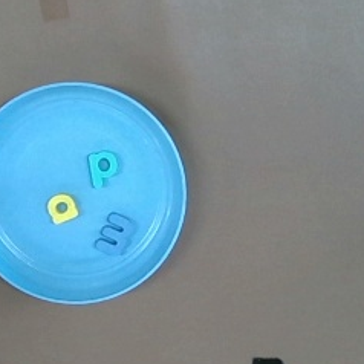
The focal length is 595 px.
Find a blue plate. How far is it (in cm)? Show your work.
Location: (5, 233)
Edges: (74, 83), (74, 303)
Apparent size = 303 - 83 = 220 px
Physical size: about 19.8 cm
Depth = focal length * physical size / apparent size = 595 * 19.8 / 220 = 53.5 cm
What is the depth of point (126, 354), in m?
0.563
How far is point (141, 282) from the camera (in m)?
0.528
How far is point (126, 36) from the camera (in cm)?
52.8
